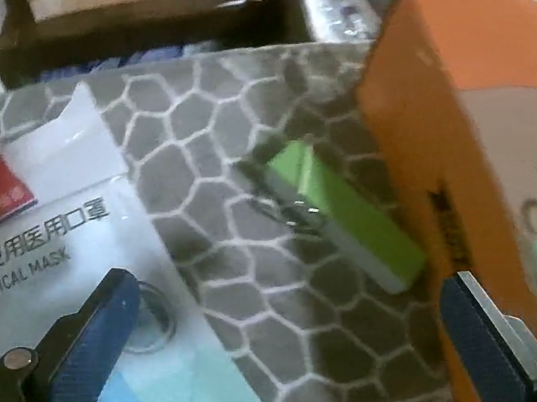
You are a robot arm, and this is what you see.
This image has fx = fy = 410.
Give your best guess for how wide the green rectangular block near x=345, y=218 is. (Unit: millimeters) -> 28
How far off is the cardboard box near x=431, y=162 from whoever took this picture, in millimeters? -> 192
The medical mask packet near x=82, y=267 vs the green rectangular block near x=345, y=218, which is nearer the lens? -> medical mask packet
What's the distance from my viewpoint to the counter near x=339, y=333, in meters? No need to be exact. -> 0.20
